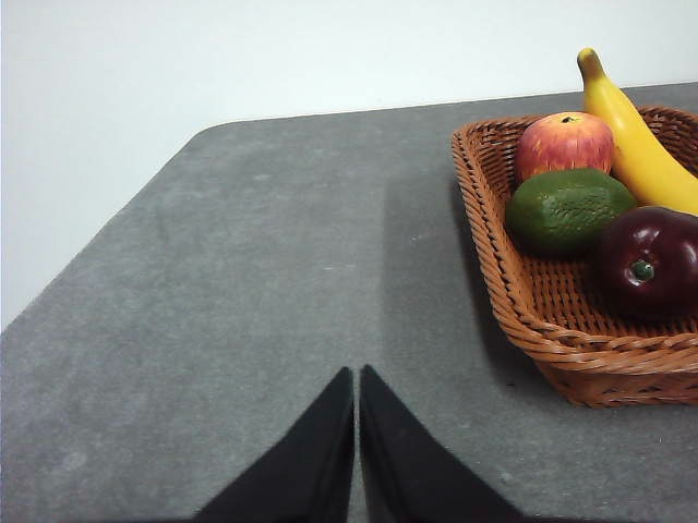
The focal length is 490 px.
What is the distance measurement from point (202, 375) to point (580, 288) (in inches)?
9.25

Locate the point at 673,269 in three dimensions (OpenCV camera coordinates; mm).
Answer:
(156, 4, 246)

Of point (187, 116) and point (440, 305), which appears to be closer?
point (440, 305)

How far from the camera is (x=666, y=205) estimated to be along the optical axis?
0.323m

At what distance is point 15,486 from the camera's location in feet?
0.795

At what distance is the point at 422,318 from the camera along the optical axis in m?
0.317

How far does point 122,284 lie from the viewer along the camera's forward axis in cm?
38.5

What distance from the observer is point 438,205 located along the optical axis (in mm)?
442

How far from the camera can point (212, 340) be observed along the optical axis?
31.9 centimetres

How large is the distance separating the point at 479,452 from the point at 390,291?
0.134 m

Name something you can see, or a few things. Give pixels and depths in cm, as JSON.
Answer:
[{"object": "banana", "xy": [638, 143], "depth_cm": 36.2}, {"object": "plum", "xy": [649, 263], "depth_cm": 25.1}, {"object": "red-and-yellow apple", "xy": [566, 143], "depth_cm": 35.2}, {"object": "dark green oval fruit", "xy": [567, 210], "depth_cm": 30.8}]

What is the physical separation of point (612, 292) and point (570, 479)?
10.1cm

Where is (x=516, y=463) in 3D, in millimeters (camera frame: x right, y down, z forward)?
(72, 92, 227)

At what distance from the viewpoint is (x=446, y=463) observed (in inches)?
3.11

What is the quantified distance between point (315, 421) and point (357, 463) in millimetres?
154

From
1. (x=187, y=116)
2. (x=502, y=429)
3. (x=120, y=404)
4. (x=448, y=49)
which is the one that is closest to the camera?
(x=502, y=429)

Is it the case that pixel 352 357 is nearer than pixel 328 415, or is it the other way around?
pixel 328 415

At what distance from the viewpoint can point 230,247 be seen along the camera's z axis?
416 mm
